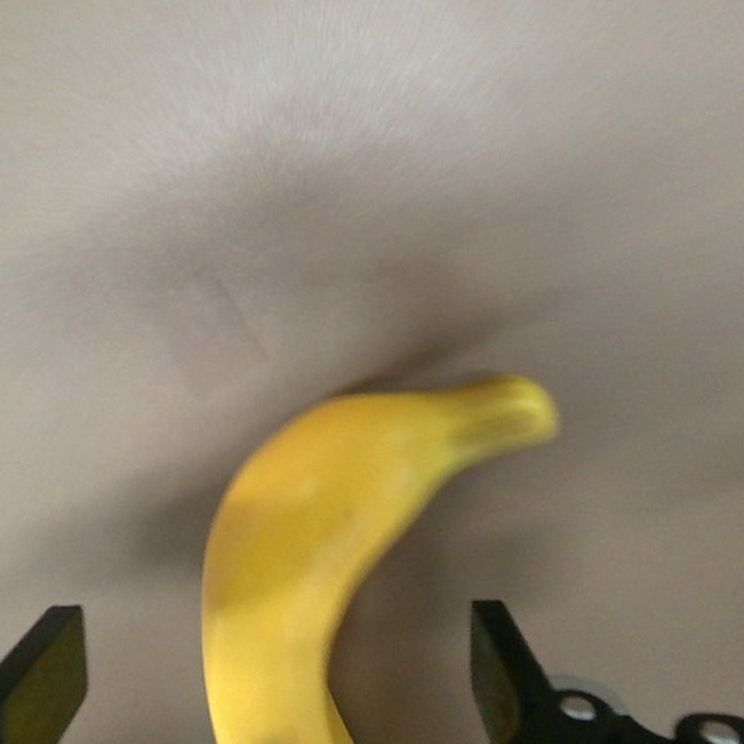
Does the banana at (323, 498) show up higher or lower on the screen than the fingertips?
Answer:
In the 2D image, the banana at (323, 498) appears higher than the fingertips.
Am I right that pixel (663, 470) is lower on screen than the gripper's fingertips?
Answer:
No.
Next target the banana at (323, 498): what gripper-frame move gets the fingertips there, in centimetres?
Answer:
Move 1.0 centimetres right, 3.3 centimetres up and 0.8 centimetres back.
